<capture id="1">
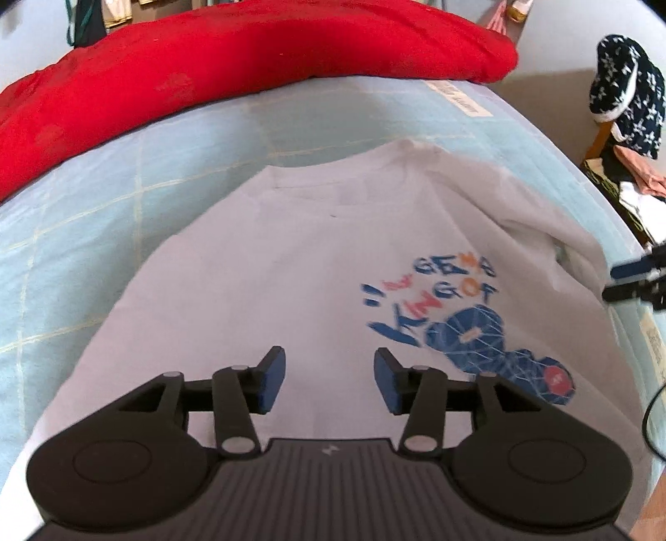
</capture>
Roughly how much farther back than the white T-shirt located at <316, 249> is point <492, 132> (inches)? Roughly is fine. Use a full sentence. From the camera, point <492, 132> is more distant than the white T-shirt located at <316, 249> by 7 inches.
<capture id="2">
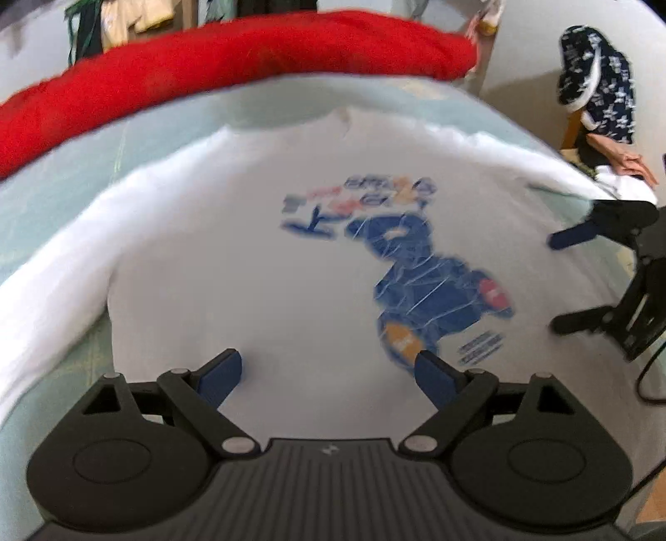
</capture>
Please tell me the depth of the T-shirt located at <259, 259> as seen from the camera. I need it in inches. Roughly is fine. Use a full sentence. In camera coordinates, the T-shirt located at <259, 259> has a depth of 8 inches.
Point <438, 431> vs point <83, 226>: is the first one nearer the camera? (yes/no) Yes
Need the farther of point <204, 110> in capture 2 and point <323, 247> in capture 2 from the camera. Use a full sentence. Given point <204, 110> in capture 2 and point <323, 247> in capture 2, the farther one from the lens is point <204, 110> in capture 2.
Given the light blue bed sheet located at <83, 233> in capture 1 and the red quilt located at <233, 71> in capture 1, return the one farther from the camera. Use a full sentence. In terms of distance to the camera, between the light blue bed sheet located at <83, 233> in capture 1 and the red quilt located at <233, 71> in capture 1 the larger belongs to the red quilt.
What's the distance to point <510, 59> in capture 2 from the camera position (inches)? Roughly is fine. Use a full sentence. From where the picture was taken, point <510, 59> in capture 2 is about 49 inches away.
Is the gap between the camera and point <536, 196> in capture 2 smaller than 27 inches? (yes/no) Yes
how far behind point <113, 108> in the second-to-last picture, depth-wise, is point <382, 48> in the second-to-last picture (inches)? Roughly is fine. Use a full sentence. The distance from the camera to point <382, 48> in the second-to-last picture minus the distance to point <113, 108> in the second-to-last picture comes out to 5 inches.
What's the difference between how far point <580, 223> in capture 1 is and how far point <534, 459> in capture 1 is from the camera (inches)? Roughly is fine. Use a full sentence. Subtracting the depth of point <534, 459> in capture 1 from that of point <580, 223> in capture 1 gives 12 inches.
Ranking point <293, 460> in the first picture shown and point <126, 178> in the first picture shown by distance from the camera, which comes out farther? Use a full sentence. Of point <293, 460> in the first picture shown and point <126, 178> in the first picture shown, the one sitting further away is point <126, 178> in the first picture shown.
